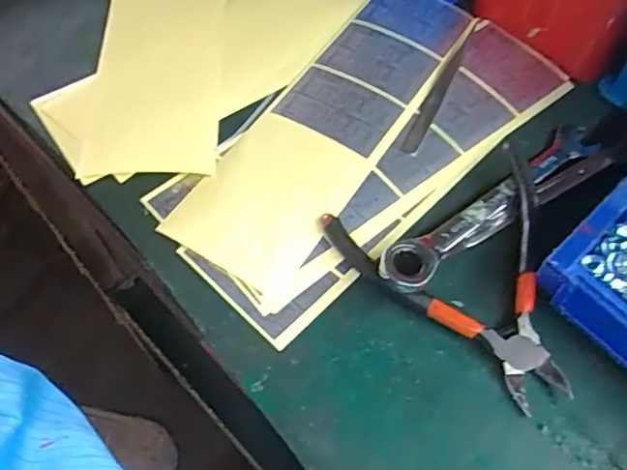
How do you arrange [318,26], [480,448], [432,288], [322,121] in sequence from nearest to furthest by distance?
[480,448] < [432,288] < [322,121] < [318,26]

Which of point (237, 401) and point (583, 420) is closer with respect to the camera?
point (583, 420)

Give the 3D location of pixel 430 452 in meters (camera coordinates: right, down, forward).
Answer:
(0.057, 0.106, 0.278)

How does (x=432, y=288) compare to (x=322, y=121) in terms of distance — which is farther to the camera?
(x=322, y=121)

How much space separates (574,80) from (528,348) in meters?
0.220

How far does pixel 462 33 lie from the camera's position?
421 millimetres

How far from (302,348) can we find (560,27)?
289mm

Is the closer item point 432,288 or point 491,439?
point 491,439

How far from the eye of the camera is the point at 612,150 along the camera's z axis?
0.363 m

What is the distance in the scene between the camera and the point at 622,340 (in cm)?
28.3

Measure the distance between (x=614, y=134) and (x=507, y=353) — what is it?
17.8cm

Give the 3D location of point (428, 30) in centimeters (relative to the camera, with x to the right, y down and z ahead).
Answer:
(8.5, -15.3, 42.6)

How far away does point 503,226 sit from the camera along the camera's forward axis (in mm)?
340

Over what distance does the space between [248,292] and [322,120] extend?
0.428 feet

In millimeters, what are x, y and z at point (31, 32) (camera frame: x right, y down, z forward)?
(-209, -150, 422)

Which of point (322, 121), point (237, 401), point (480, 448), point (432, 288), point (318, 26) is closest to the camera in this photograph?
point (480, 448)

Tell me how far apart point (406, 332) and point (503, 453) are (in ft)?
0.247

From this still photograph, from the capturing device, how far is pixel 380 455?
0.275 metres

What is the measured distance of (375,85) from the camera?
0.392m

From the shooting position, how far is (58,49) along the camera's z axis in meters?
0.407

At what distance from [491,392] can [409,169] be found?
143mm

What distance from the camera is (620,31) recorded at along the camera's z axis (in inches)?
14.82

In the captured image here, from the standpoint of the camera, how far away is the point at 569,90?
40.9cm
